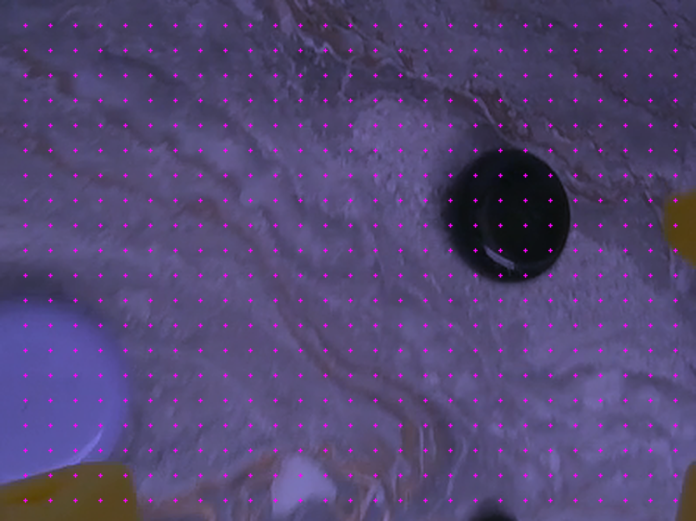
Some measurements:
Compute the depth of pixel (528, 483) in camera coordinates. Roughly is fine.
roughly 257 mm
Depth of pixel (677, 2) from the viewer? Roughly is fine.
roughly 310 mm
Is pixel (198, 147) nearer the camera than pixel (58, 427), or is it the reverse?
pixel (58, 427)
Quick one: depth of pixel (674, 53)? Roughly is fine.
roughly 307 mm
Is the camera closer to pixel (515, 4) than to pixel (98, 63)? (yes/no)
no
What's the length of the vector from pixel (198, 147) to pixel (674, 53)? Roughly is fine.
roughly 228 mm
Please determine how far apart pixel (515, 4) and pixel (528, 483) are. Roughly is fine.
roughly 187 mm
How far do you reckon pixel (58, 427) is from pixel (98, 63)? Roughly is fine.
roughly 101 mm
